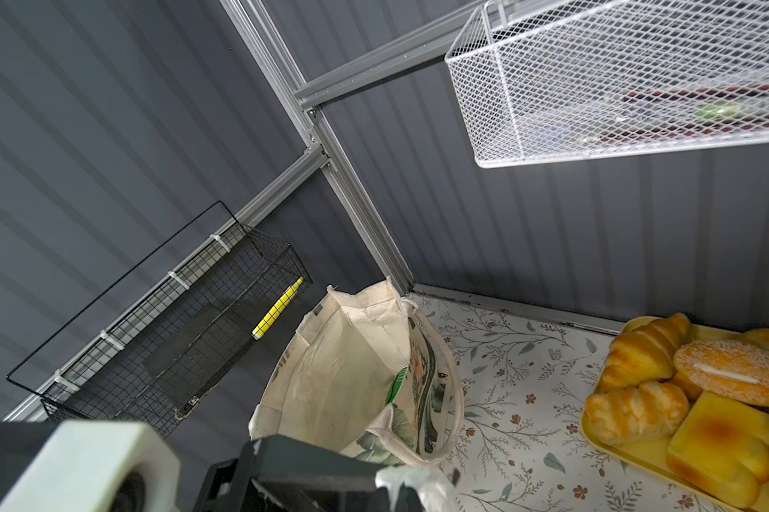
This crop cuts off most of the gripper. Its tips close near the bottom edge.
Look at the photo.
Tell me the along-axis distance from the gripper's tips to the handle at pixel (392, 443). 0.214 m
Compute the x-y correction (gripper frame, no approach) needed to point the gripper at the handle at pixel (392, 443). 0.002 m left and 0.206 m down
